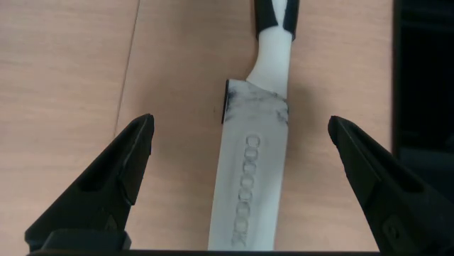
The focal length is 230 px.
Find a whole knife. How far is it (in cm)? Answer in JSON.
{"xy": [251, 163], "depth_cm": 16.0}
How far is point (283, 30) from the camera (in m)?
0.174
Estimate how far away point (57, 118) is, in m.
0.175
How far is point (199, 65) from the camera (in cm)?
18.5
